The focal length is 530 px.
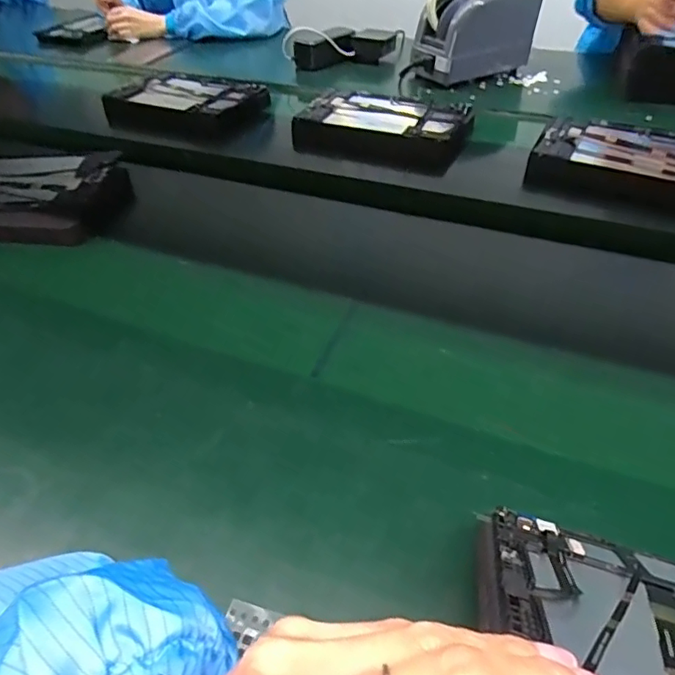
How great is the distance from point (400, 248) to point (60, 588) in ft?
3.347

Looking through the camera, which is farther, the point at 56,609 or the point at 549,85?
the point at 549,85

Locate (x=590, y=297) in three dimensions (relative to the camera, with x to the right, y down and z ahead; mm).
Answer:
(504, -80, 1046)

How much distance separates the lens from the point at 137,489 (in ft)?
1.196

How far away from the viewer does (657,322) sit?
1020 millimetres

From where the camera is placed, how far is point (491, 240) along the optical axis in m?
1.077

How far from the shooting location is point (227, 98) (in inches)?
33.16

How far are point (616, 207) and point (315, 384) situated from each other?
0.500 metres

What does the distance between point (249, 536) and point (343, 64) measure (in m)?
0.958

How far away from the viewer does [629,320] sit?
103.7cm

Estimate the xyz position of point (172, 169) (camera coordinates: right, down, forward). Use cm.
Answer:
(-24.1, -24.5, 76.6)

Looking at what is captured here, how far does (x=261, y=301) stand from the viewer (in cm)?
74.4

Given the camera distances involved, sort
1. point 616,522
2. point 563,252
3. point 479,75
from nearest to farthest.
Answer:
point 616,522, point 479,75, point 563,252

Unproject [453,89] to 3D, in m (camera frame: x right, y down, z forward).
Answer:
(0.198, -0.423, 0.895)

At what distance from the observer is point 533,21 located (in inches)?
35.92

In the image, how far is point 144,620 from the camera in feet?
0.517

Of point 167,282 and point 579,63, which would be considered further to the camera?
point 579,63

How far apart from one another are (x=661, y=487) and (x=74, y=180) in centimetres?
70.8

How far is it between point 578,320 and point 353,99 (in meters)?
0.616

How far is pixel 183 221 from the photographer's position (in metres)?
0.831

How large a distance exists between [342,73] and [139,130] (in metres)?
0.412

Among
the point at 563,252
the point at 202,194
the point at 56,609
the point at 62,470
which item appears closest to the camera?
the point at 56,609

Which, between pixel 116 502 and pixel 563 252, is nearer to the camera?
pixel 116 502
